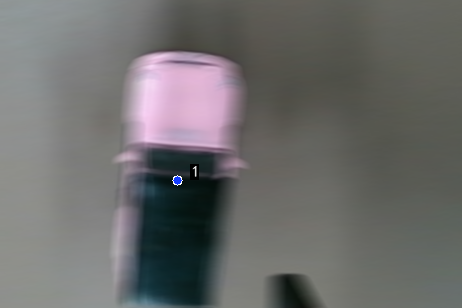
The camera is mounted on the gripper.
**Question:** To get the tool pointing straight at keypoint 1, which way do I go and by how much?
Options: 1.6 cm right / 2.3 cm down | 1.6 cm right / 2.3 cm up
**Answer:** 1.6 cm right / 2.3 cm up

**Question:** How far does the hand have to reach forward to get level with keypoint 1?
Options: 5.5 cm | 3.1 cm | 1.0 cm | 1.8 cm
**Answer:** 5.5 cm

